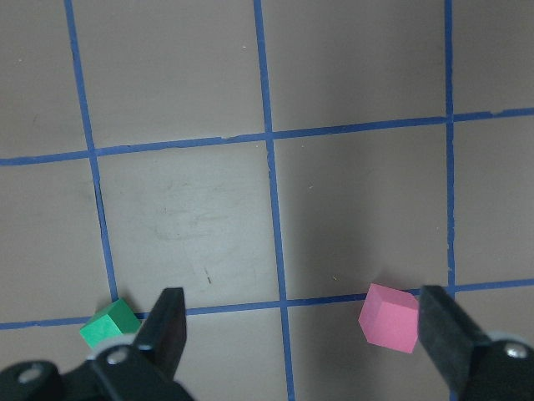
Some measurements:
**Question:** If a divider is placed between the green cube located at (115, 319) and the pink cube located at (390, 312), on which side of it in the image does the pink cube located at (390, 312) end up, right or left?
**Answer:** right

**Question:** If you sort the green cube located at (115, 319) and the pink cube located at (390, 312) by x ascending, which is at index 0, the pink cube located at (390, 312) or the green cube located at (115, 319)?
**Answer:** the green cube

